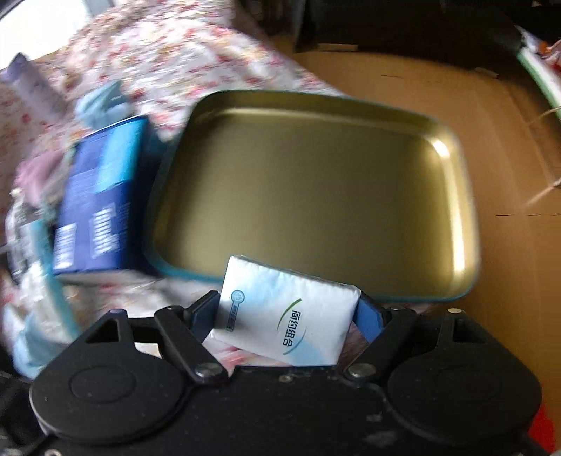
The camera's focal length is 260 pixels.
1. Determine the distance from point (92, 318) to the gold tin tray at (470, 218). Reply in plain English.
It's about 16.5 inches.
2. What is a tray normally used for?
Holding or carrying items
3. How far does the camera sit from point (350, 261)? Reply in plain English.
9.4 inches, roughly.
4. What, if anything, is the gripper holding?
A white item with printed lettering
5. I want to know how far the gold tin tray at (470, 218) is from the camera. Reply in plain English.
8.9 inches, roughly.
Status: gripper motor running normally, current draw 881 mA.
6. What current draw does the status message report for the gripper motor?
The reported current draw is 881 mA.
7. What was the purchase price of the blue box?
The photo cannot tell the price.
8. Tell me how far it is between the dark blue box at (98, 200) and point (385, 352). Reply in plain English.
9.4 inches
